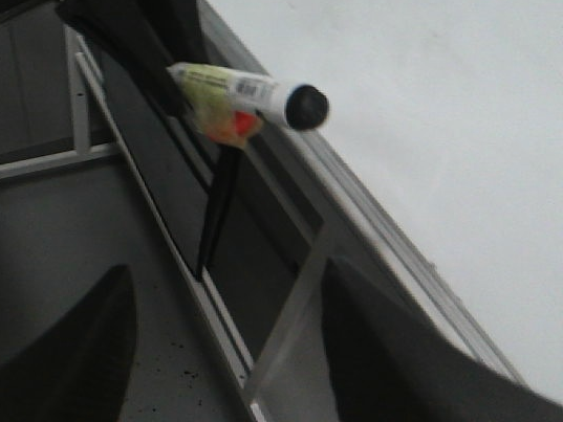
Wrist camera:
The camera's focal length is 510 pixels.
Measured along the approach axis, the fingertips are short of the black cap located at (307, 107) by 7.9 centimetres.
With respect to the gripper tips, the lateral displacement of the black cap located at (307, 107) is 2.8 centimetres right.
